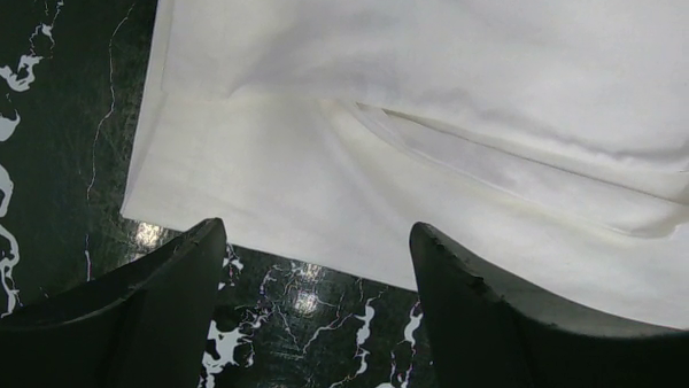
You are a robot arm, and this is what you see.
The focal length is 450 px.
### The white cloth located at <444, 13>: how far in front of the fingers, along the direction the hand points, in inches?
About 6.1 in

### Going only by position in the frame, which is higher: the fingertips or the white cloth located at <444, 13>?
The white cloth located at <444, 13>

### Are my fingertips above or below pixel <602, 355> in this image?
Above

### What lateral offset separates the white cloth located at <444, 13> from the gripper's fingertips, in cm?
7.1 cm right

